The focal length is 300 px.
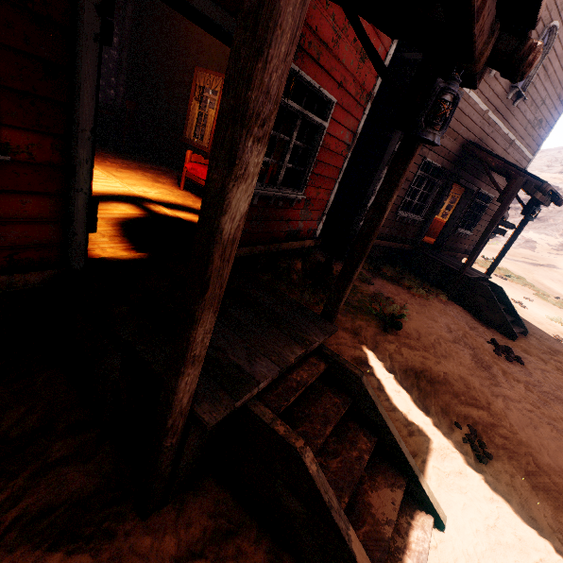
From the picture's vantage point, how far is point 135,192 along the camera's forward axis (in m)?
5.16

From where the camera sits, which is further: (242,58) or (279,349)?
(279,349)

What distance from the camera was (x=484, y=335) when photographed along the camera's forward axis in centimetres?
739

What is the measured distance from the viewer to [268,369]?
233 cm

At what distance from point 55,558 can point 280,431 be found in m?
1.44

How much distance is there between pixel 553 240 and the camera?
35.5m

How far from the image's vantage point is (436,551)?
2.44 m

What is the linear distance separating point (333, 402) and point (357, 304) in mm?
3389

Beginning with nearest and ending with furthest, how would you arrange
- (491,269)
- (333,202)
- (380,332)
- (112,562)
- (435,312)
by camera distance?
(112,562) → (380,332) → (435,312) → (333,202) → (491,269)

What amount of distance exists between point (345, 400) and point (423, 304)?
17.6 ft

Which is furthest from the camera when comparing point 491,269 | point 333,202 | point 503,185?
point 503,185

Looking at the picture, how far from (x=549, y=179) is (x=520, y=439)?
56119mm

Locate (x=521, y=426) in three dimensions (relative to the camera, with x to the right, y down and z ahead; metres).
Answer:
(3.65, 2.21, 4.58)

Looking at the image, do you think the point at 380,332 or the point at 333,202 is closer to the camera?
the point at 380,332

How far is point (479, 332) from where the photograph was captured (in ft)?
24.1

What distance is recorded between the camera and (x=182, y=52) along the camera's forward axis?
25.2 feet

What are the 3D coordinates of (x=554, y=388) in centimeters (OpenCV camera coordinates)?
(557, 220, 619)

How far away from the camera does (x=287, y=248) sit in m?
5.63

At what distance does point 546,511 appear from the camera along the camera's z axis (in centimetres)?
324

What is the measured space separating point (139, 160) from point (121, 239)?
543 cm

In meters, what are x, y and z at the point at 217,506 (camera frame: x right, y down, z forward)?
(-0.48, 1.69, 2.21)

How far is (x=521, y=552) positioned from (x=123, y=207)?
5899 mm

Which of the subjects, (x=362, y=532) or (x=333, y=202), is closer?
(x=362, y=532)
